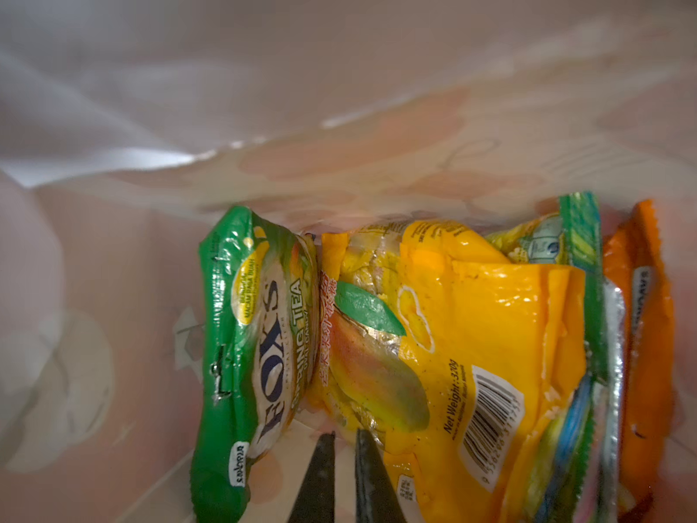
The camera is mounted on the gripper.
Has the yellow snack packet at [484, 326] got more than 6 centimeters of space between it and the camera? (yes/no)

Yes

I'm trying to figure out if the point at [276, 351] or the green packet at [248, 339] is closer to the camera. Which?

The green packet at [248, 339]

